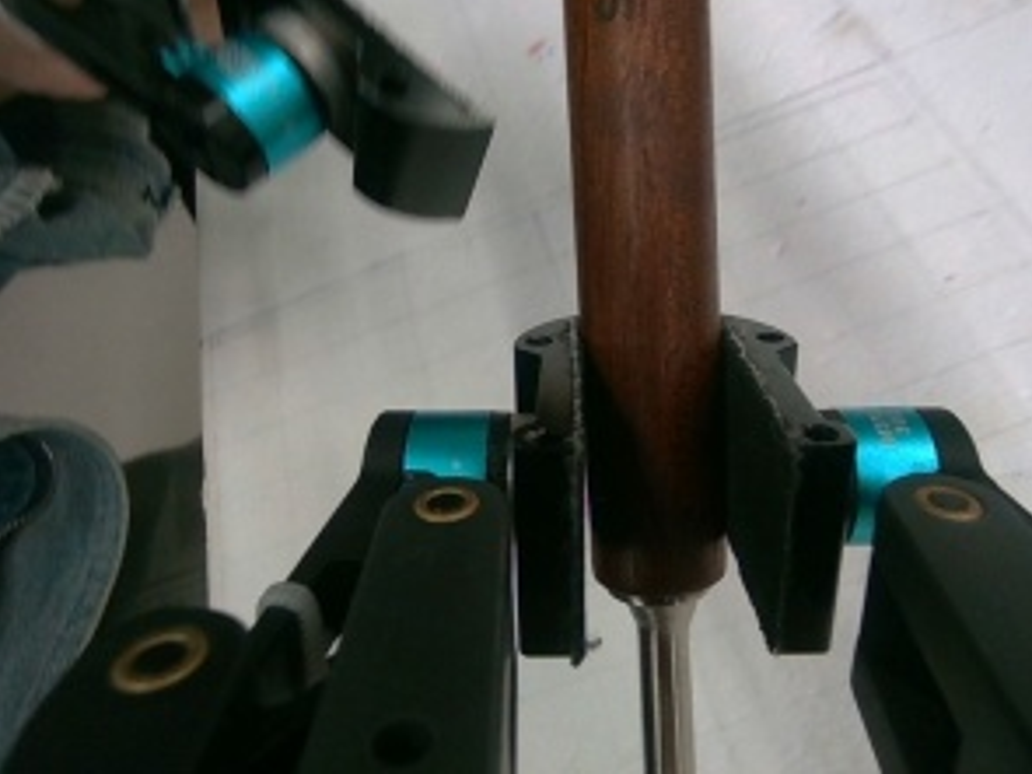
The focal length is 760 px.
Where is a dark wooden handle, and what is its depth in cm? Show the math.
Pixel: (669, 383)
Opposite edges: (577, 265), (714, 261)
Size in pixels = sqrt((714 - 577)^2 + (265 - 261)^2) = 137 px
True size: about 1.5 cm
Distance = focal length * true size / size in pixels = 760 * 1.5 / 137 = 8.3 cm
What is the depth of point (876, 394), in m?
0.193
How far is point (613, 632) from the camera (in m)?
0.182
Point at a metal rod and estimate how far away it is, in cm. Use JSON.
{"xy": [666, 618], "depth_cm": 8.9}
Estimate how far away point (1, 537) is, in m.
0.279
